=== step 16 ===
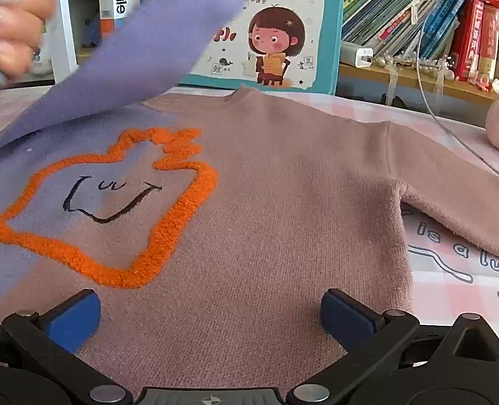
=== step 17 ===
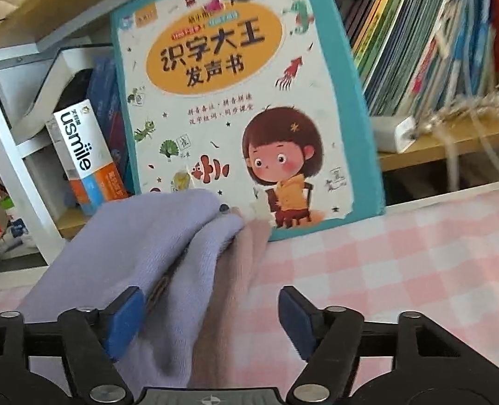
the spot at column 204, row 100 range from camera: 321 millimetres
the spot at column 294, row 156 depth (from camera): 300 millimetres
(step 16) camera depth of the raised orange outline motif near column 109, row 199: 215 millimetres
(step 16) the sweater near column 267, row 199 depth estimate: 222 millimetres
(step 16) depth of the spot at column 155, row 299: 150 millimetres
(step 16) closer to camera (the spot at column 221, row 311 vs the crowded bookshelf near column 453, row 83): The spot at column 221, row 311
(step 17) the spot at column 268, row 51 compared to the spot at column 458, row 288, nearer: The spot at column 458, row 288
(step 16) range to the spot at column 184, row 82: 440 millimetres
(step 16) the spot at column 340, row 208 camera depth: 211 millimetres
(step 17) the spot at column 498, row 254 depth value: 197 millimetres
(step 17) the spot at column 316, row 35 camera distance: 280 millimetres
